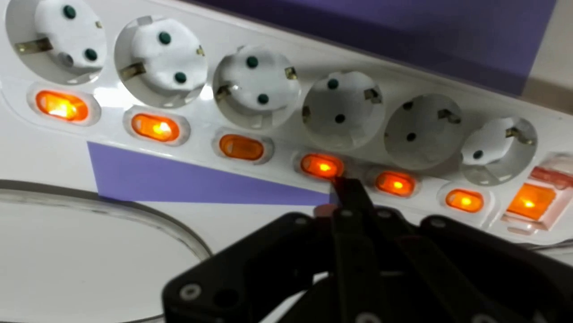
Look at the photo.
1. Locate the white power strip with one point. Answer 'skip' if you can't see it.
[282, 172]
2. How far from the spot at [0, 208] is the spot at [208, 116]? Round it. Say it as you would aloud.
Sixteen centimetres.
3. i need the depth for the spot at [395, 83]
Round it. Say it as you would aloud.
Fifteen centimetres.
